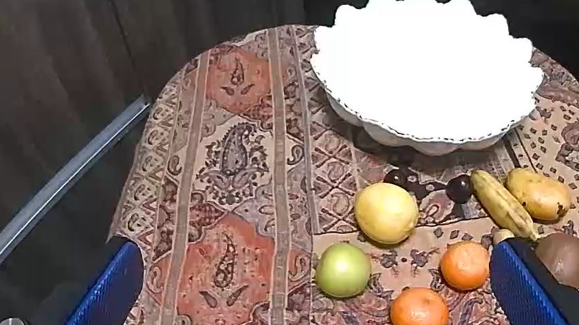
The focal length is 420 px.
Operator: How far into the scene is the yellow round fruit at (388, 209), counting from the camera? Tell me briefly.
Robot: 37.0 centimetres, roughly.
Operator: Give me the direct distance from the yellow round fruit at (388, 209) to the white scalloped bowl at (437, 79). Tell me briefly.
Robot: 25.2 centimetres or so.
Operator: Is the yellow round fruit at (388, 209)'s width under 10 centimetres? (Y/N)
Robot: Y
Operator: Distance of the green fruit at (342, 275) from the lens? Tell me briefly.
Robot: That's 33.5 centimetres.
